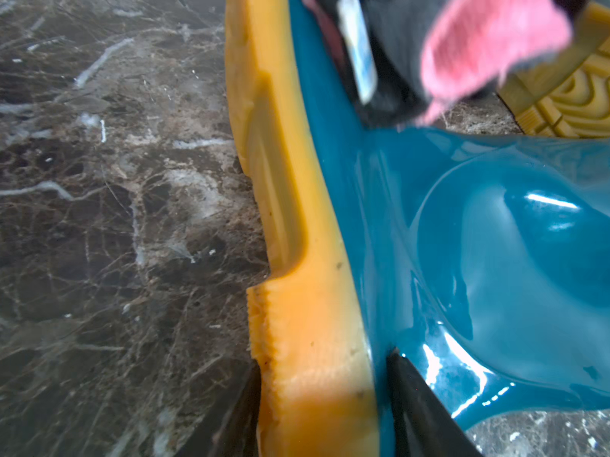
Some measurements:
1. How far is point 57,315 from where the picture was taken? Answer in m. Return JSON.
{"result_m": 0.112}
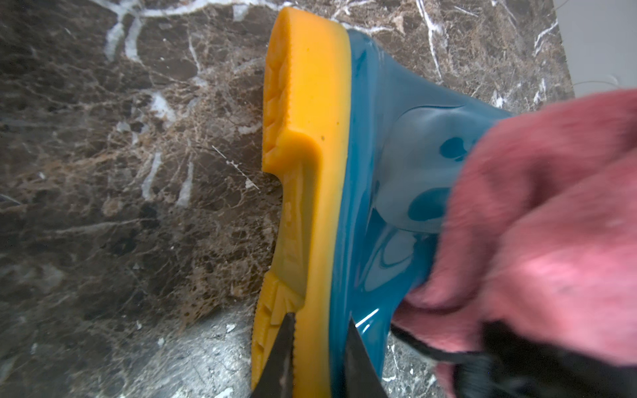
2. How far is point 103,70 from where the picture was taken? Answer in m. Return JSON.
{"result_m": 0.110}
